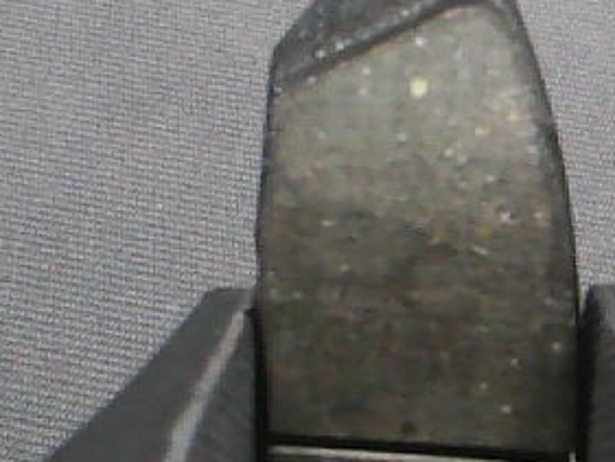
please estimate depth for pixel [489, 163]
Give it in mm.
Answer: 112
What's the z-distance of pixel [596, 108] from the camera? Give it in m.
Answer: 0.342
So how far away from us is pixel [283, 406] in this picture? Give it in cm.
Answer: 12.1
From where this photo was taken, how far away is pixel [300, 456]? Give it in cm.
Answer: 12.2
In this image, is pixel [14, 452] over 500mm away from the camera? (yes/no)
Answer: no
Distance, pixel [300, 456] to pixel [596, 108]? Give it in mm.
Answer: 247
